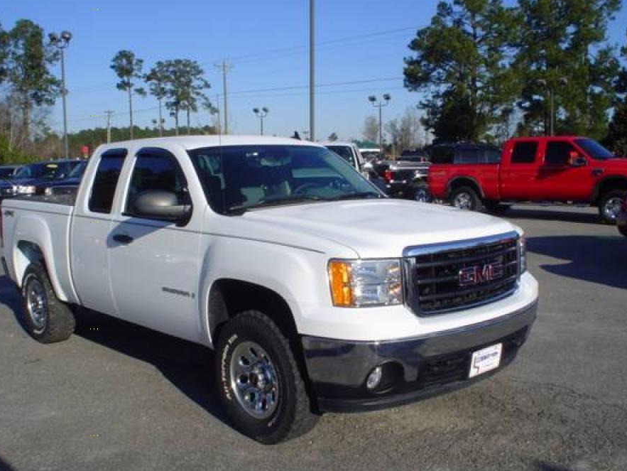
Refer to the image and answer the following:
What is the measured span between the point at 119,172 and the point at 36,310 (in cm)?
208

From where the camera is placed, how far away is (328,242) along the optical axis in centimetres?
371

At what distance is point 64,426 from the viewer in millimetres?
4488

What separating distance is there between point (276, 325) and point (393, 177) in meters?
17.8

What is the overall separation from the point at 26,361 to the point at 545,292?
5.90 meters

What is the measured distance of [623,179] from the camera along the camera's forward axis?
15.0 metres

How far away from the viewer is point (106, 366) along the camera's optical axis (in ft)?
19.1

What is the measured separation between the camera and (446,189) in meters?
18.3

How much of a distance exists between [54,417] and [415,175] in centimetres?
1753

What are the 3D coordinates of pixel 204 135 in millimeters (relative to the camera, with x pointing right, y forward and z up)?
(-925, 5754, 852)

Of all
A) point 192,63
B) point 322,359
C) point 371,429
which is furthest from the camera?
point 192,63

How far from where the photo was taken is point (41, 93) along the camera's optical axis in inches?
2183

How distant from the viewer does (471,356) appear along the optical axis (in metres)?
3.88

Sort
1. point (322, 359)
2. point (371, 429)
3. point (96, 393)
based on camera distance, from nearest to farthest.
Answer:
point (322, 359) → point (371, 429) → point (96, 393)

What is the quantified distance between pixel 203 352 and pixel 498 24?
50.5 meters

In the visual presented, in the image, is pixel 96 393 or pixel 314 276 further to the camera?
pixel 96 393

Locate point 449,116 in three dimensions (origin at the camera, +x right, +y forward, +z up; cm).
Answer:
(1046, 5192, 915)

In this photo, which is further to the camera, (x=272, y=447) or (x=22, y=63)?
(x=22, y=63)

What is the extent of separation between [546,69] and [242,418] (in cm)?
5425

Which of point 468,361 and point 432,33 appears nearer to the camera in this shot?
point 468,361

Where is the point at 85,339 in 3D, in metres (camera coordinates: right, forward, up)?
(-2.30, 6.78, -1.05)

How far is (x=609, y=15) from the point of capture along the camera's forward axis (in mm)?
55472

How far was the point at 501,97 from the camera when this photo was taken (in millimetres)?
50262
